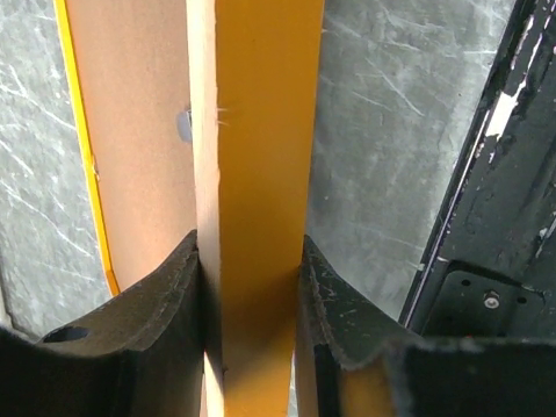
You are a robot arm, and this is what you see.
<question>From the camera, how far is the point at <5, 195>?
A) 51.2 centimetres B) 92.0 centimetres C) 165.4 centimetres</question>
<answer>A) 51.2 centimetres</answer>
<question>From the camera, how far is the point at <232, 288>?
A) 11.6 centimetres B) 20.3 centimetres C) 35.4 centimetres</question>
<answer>A) 11.6 centimetres</answer>
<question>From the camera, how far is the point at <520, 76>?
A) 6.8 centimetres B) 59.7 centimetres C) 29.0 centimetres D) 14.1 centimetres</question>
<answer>C) 29.0 centimetres</answer>
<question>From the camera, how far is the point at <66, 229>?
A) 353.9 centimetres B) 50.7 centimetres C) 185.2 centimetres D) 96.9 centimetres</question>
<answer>B) 50.7 centimetres</answer>
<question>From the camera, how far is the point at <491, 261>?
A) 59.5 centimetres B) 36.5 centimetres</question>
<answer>B) 36.5 centimetres</answer>
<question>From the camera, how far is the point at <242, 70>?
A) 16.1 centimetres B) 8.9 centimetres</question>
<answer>B) 8.9 centimetres</answer>
